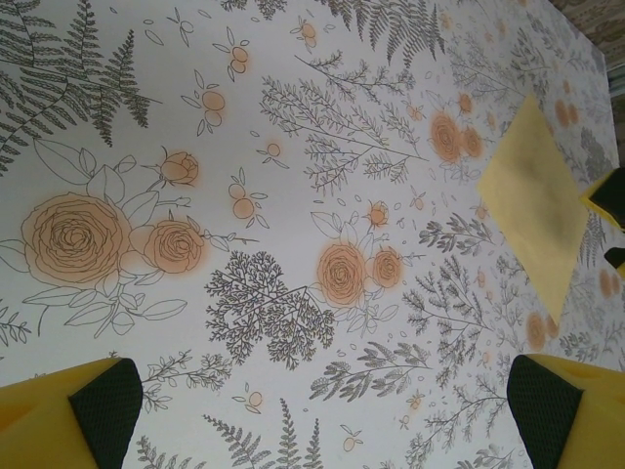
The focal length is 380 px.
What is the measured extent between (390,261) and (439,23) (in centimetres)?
24.1

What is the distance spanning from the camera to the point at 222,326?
7.70 inches

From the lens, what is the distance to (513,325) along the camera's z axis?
0.362 metres

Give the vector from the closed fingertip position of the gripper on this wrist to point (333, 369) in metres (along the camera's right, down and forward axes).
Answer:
(0.009, 0.048, 0.139)

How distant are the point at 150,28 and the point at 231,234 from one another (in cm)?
11.3

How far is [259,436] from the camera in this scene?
0.199 m

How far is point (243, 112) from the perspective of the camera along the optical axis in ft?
0.720

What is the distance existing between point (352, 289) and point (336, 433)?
8.7cm

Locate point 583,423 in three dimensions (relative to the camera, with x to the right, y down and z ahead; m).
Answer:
(0.049, 0.034, 0.068)

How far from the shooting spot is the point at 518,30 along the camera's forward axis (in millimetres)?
457

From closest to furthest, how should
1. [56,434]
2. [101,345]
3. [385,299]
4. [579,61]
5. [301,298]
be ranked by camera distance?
[56,434]
[101,345]
[301,298]
[385,299]
[579,61]

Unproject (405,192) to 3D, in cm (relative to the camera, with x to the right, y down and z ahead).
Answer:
(6.9, -3.3, 29.4)

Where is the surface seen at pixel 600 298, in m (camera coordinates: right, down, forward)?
(0.377, 0.084, 0.499)

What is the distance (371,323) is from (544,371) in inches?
7.06

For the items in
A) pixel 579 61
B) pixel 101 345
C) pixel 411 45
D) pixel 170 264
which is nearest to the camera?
pixel 101 345

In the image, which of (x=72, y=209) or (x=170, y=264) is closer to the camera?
(x=72, y=209)

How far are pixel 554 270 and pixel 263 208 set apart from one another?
1.224 ft

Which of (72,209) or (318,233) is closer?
(72,209)

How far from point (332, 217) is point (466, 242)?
15.0cm

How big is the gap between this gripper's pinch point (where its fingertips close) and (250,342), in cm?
11.8

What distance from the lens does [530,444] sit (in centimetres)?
8.5

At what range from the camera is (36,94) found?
0.529 ft

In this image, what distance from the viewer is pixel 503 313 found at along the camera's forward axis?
0.354 meters

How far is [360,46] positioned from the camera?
0.937 ft

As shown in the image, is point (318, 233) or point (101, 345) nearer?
point (101, 345)

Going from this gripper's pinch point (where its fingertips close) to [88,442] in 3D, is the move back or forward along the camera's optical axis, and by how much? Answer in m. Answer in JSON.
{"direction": "back", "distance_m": 0.019}

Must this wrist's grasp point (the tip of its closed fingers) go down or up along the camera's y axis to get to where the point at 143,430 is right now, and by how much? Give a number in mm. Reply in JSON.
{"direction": "down", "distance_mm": 53}
